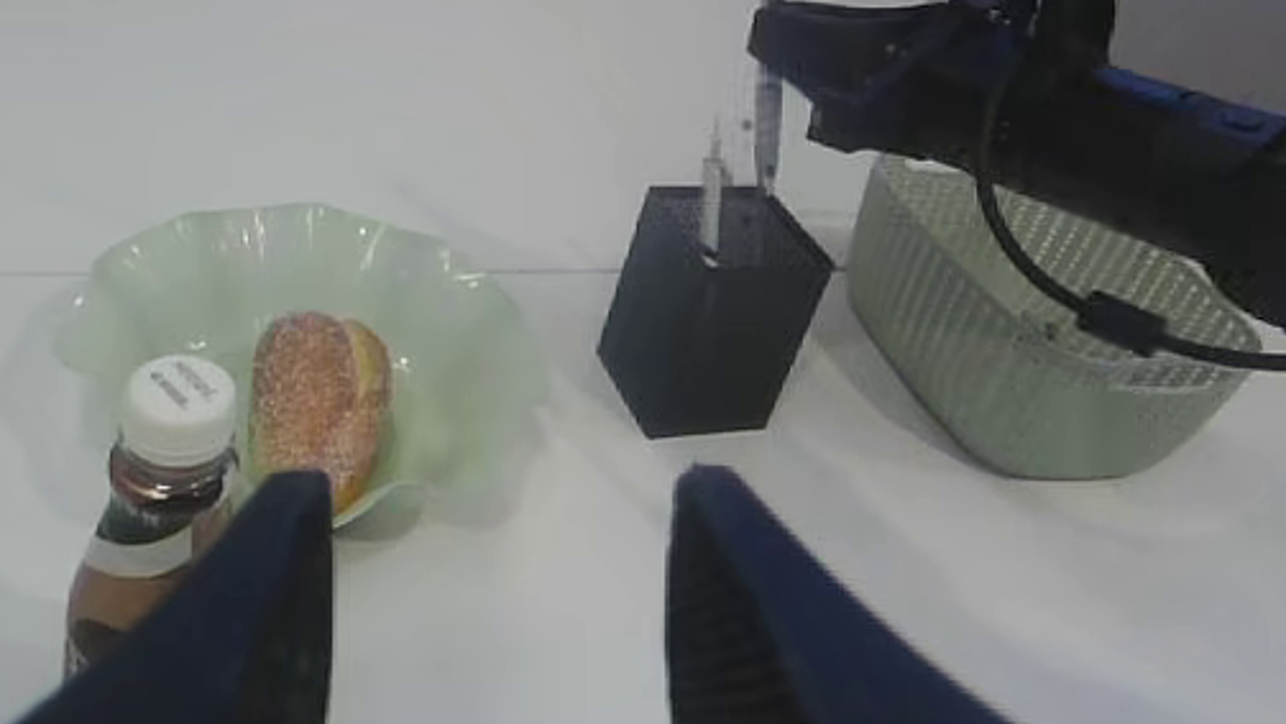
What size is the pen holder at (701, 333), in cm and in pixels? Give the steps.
True span ~ 13.3 cm
Edges: (672, 436), (753, 190)
Span in the image = sqrt((753 - 672)**2 + (436 - 190)**2) = 259 px
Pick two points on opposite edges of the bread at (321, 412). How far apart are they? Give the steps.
True span ~ 5.8 cm
Edges: (251, 408), (386, 416)
Span in the image = sqrt((386 - 251)**2 + (416 - 408)**2) = 135 px
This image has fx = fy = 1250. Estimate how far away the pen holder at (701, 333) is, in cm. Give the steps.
Depth = focal length * true span / span in the image = 1250 * 13.3 / 259 = 64.2 cm
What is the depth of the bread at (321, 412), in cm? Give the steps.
Depth = focal length * true span / span in the image = 1250 * 5.8 / 135 = 53.7 cm
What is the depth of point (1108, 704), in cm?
55.1
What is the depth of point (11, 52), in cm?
84.9
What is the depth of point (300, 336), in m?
0.55
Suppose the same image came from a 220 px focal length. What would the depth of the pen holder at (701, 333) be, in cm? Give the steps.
Depth = focal length * true span / span in the image = 220 * 13.3 / 259 = 11.3 cm
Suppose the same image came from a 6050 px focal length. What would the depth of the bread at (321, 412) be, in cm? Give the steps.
Depth = focal length * true span / span in the image = 6050 * 5.8 / 135 = 259.9 cm
